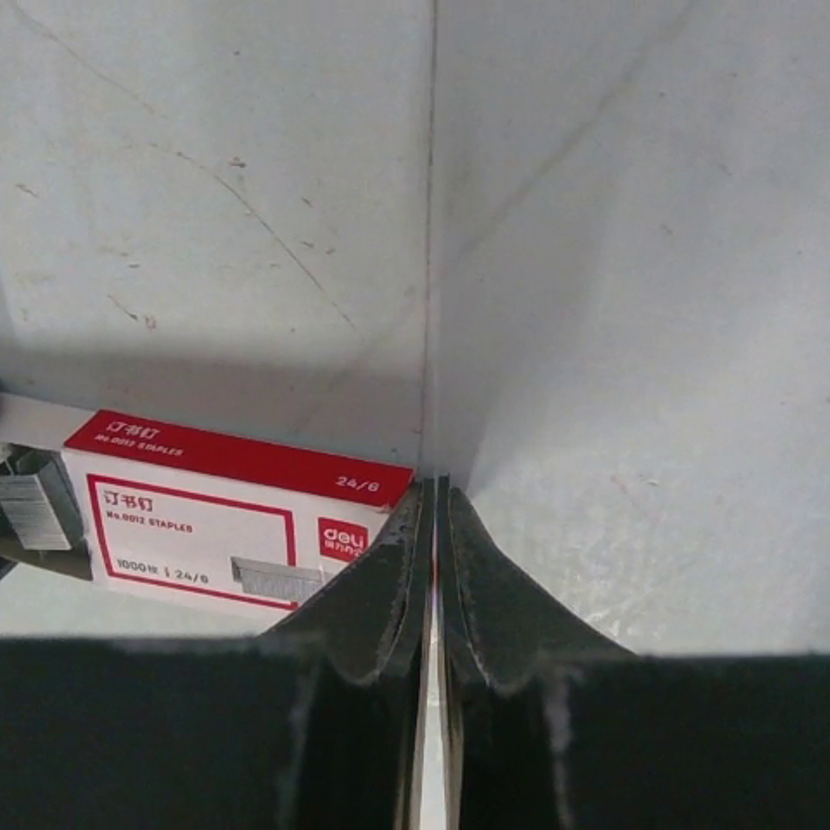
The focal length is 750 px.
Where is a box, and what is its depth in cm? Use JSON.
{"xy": [206, 519], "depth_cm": 14.7}
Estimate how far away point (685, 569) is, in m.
0.153
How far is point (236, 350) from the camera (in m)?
0.144
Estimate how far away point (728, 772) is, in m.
0.031
